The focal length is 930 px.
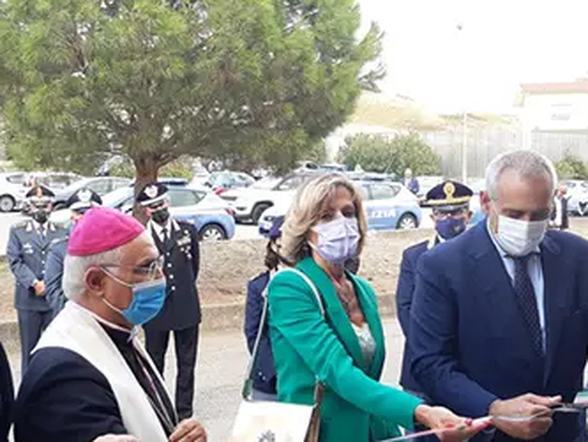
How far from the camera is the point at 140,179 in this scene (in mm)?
14348

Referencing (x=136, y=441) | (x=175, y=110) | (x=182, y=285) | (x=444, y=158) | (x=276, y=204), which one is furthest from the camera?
(x=444, y=158)

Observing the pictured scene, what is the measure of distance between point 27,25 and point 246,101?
3243 mm

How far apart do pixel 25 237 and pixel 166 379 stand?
1973 millimetres

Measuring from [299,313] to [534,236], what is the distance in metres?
0.84

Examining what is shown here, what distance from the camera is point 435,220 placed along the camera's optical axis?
6.64 meters

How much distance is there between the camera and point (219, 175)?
3959cm

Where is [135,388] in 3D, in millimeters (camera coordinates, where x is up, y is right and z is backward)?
(-422, -402, -2325)

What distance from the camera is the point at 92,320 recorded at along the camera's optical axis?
7.85 ft

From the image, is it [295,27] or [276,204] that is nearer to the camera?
[295,27]

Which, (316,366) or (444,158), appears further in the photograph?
(444,158)

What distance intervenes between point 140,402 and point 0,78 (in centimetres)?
1140

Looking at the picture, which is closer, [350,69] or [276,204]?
[350,69]

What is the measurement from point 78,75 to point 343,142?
42.2 metres

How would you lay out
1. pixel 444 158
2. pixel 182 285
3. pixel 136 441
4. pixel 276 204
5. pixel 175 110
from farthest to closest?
pixel 444 158 > pixel 276 204 > pixel 175 110 > pixel 182 285 > pixel 136 441

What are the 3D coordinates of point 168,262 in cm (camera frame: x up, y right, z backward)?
(-35, -107, -793)

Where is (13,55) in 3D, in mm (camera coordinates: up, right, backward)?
(2244, -3806, -12479)

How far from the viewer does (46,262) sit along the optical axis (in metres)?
8.20

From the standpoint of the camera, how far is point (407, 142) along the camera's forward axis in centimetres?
4985

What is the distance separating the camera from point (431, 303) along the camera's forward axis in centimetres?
331

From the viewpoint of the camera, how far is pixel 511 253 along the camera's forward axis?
3311 millimetres

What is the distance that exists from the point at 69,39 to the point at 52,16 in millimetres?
455

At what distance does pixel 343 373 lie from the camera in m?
3.15
